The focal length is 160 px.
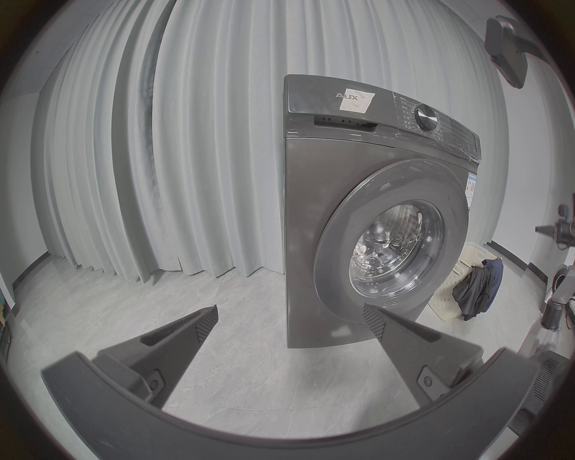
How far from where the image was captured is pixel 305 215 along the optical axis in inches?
12.17

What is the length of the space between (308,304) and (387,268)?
0.912ft

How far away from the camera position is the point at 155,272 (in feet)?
3.021

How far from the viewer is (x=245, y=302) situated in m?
0.767

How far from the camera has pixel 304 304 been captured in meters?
0.408

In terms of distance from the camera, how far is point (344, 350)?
1.695ft

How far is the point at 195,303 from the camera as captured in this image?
729 mm

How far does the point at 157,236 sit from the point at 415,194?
3.922 ft

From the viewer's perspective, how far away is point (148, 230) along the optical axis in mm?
764

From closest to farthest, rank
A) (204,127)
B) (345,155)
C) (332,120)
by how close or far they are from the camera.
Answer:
(332,120), (345,155), (204,127)

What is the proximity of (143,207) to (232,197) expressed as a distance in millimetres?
558

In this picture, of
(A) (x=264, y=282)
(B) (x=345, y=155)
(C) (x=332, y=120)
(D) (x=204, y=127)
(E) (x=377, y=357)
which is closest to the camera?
(C) (x=332, y=120)

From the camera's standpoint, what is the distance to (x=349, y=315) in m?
0.394

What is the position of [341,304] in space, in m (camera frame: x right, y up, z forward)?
(0.142, -0.195, 0.376)

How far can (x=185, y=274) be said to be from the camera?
944 millimetres

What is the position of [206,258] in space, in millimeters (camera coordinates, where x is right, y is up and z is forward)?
(-491, -177, 883)

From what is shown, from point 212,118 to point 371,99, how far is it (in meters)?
0.749

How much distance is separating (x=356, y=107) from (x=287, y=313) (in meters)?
0.525

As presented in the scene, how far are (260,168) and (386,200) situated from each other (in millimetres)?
620

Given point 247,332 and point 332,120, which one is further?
point 247,332

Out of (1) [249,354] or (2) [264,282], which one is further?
(2) [264,282]

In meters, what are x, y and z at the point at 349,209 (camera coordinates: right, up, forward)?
(0.111, 0.037, 0.267)

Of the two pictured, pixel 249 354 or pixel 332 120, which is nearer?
pixel 332 120
